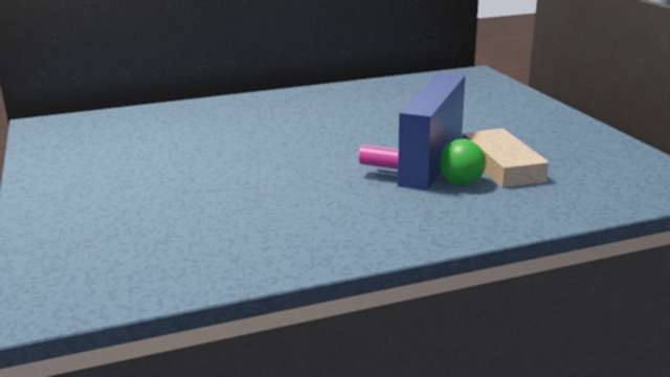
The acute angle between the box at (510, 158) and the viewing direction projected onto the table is 14 deg.
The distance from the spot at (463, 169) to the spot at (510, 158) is 3.5 inches.
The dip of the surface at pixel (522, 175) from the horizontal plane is 90 deg.
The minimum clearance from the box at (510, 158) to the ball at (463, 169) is 0.6 inches.
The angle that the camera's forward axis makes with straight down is 65 deg.
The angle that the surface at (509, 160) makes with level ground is 1 deg.
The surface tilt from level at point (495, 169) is 89 deg.
